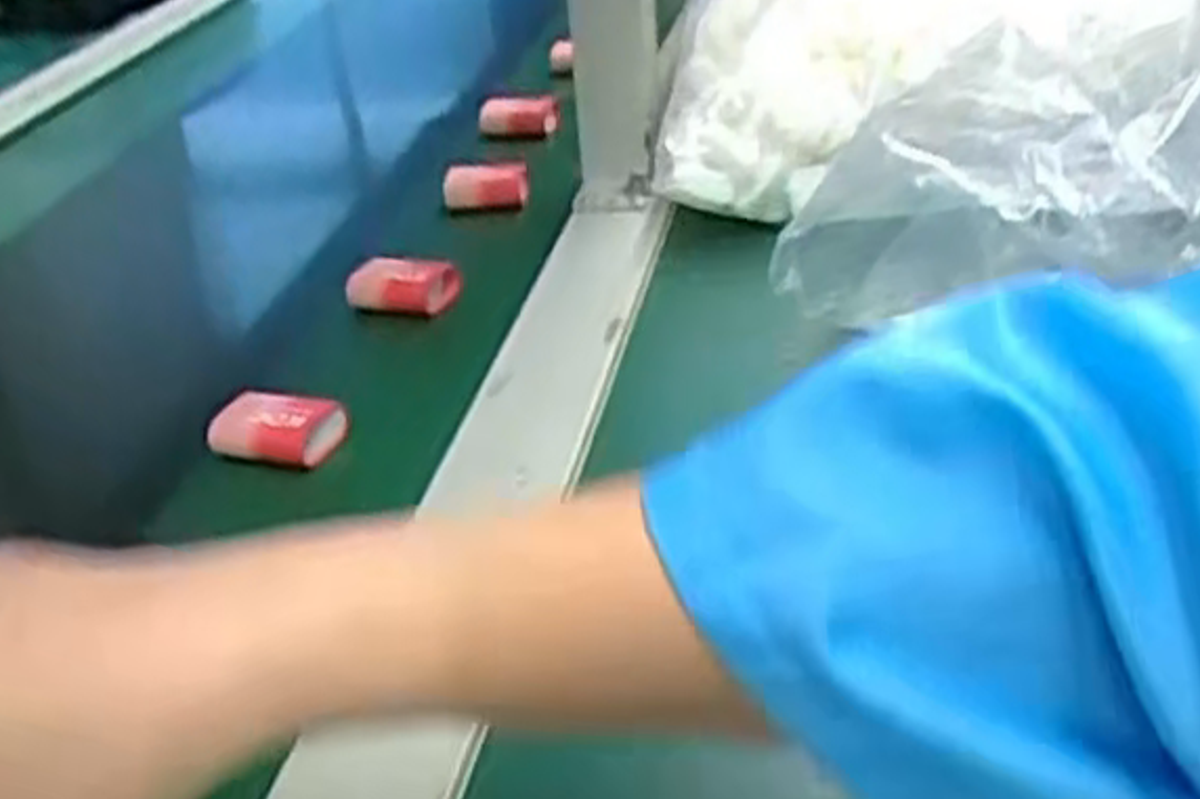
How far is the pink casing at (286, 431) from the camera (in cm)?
53.1
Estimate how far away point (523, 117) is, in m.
0.788
